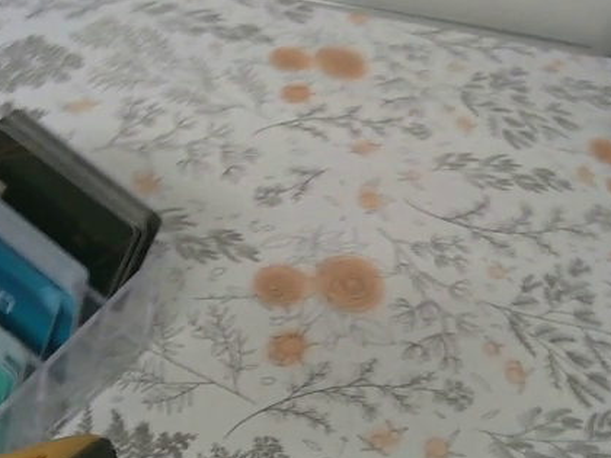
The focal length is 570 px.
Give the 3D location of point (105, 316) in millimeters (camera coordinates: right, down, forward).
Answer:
(-84, 37, 251)

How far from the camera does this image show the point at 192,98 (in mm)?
410

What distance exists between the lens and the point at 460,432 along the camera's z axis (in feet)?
0.949

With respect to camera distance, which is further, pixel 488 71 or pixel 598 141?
pixel 488 71

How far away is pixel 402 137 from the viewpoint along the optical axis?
41.7 cm

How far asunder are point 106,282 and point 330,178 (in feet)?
0.571

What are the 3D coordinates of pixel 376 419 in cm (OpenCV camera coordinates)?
(3.6, 9.8, 28.8)

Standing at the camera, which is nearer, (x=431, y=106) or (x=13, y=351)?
(x=13, y=351)

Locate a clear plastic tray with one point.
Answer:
(101,329)

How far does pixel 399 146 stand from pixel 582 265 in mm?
151

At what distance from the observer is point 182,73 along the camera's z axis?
1.388ft

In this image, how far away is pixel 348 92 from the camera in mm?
438

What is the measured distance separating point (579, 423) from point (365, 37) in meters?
0.340

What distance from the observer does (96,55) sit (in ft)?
1.382

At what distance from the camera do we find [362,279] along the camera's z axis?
0.339m

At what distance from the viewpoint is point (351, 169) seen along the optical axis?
15.37 inches

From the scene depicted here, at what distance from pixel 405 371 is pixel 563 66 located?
351 millimetres

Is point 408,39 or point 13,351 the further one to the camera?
point 408,39
